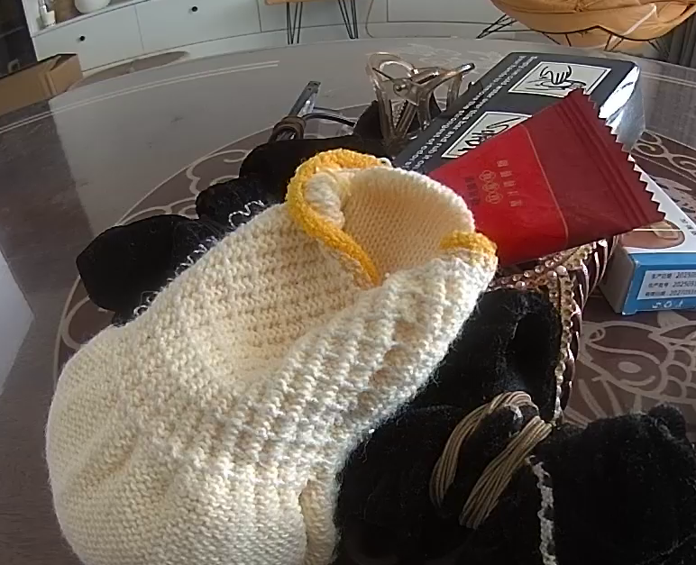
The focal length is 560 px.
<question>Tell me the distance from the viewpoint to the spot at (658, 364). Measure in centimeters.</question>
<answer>14.1 cm</answer>
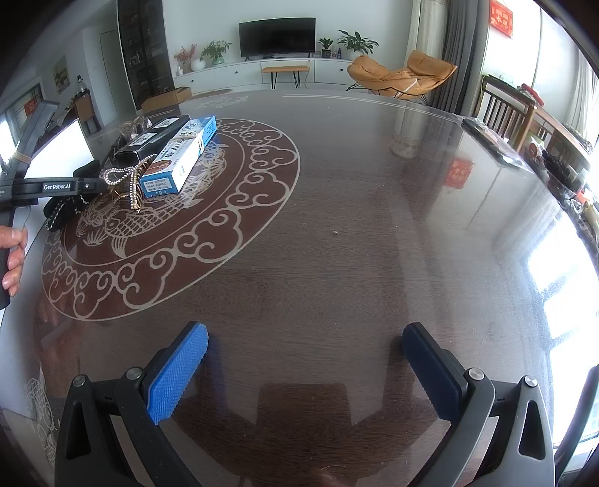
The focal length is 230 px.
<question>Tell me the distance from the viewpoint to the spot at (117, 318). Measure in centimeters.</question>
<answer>12.2 cm</answer>
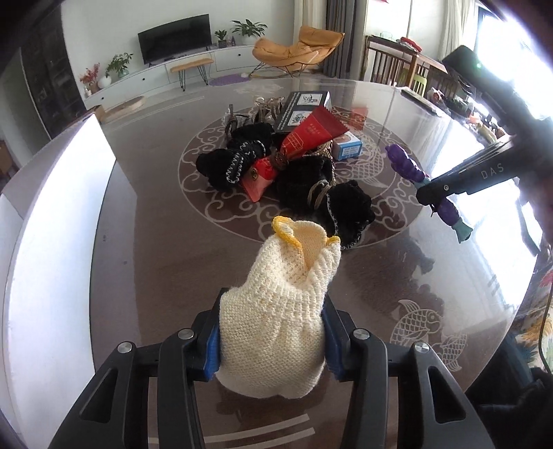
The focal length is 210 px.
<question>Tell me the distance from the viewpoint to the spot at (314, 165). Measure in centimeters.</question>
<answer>18.9 cm</answer>
